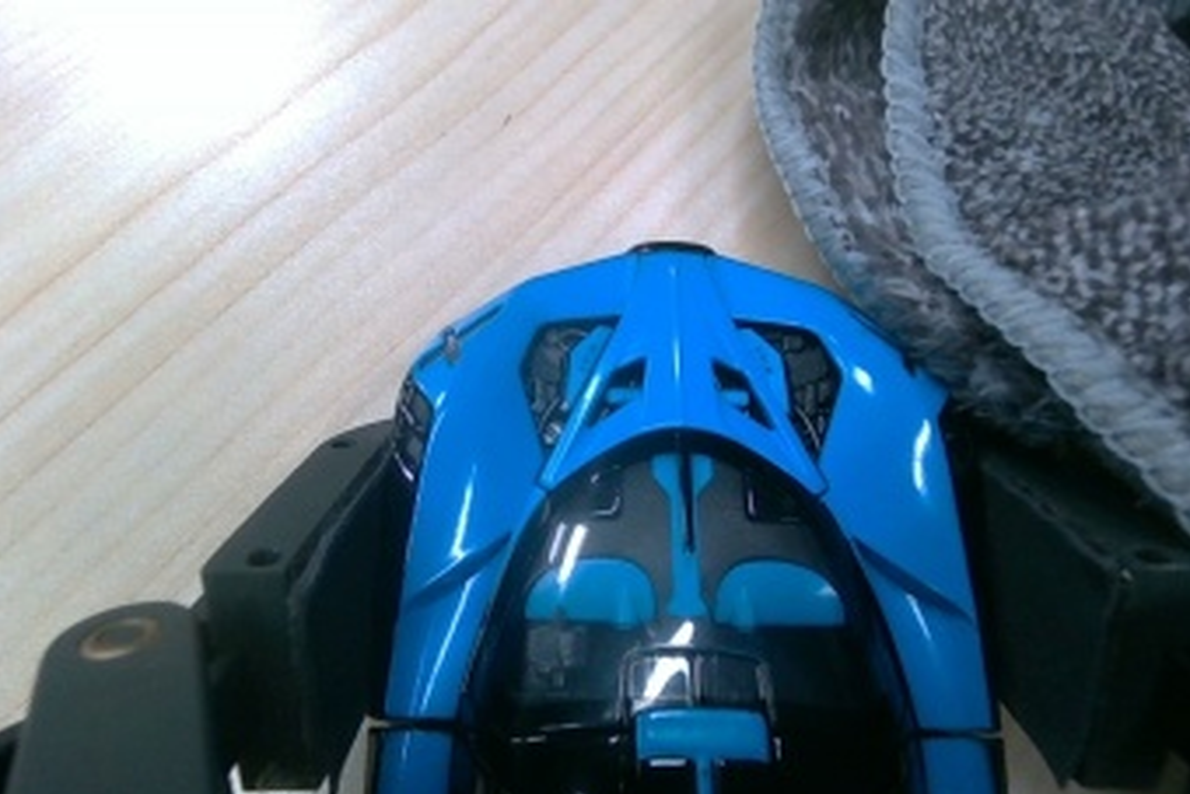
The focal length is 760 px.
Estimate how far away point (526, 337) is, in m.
0.08
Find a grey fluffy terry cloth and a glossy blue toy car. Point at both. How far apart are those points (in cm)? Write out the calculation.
Grey fluffy terry cloth: pixel (1065, 201), depth ≈ 9.9 cm
Glossy blue toy car: pixel (684, 666), depth ≈ 7.0 cm
Offset in the image plane ≈ 7.4 cm
Depth offset = 9.9 - 7.0 = 2.9 cm
Distance = √(offset in the image plane² + depth offset²) = √(7.4² + 2.9²) = 7.9 cm
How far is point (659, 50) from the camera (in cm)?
13.7
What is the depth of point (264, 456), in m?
0.11
